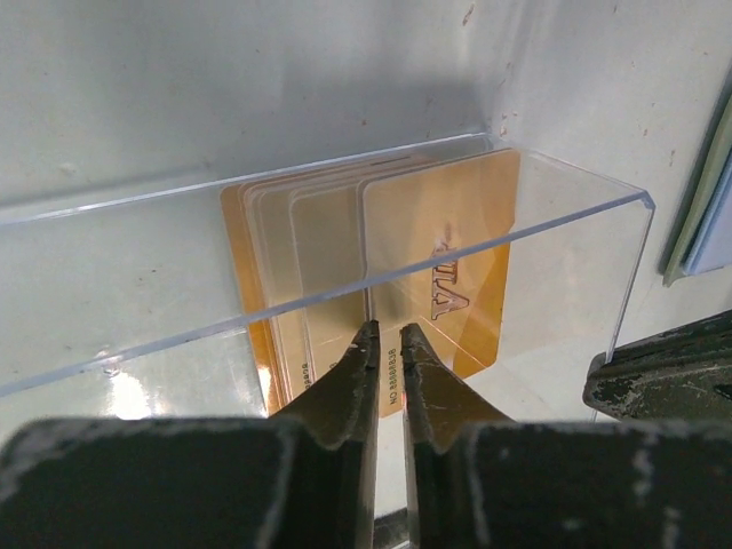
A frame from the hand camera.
how far is the spot at (x=410, y=355) from the spot at (x=174, y=130) in real life

About 7.7 centimetres apart.

So how far away from us is the spot at (x=167, y=398) in this picture?

Around 15.3 centimetres.

Quick one: depth of the spot at (x=54, y=103)?

The camera is 10.8 centimetres from the spot at (x=54, y=103).

